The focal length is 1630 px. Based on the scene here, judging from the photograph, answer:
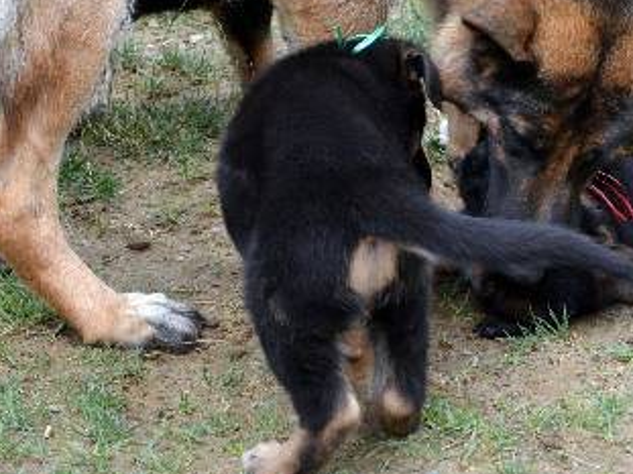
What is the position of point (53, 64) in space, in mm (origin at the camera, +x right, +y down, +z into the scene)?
(-864, -573, 5531)

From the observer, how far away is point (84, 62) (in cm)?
556

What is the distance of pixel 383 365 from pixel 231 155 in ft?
2.50

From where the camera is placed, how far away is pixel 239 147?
4825 millimetres

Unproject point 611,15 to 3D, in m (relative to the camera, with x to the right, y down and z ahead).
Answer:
(0.95, -0.72, 5.21)

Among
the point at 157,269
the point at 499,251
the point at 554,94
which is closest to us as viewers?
the point at 499,251

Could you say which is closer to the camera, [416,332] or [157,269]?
[416,332]

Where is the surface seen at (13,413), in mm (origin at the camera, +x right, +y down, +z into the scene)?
(-929, 546, 5170)

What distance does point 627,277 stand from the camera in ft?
14.3

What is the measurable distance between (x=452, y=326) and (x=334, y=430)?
117cm

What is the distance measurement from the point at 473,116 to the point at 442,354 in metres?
0.80

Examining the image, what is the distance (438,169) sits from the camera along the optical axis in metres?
6.68

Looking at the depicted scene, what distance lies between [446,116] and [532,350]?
134 centimetres

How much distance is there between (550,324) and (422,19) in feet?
6.66

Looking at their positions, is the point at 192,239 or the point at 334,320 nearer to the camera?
the point at 334,320

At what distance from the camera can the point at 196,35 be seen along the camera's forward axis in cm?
801

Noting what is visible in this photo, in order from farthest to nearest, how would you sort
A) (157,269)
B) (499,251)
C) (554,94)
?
(157,269), (554,94), (499,251)

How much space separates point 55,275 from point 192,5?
1.63 m

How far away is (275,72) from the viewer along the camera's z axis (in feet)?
16.4

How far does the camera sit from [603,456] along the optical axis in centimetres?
466

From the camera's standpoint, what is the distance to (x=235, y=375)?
537 centimetres

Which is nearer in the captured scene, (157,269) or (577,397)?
(577,397)

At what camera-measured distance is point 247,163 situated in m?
4.77
